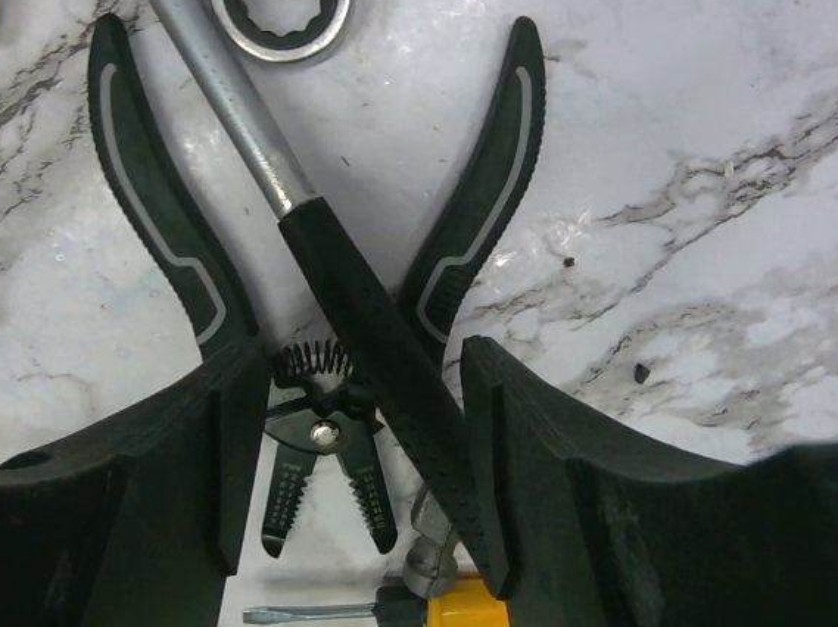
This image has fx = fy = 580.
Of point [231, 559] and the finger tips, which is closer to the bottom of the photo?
Point [231, 559].

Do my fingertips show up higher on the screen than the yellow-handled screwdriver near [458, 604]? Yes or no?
Yes.

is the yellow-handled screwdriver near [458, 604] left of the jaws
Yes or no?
No.

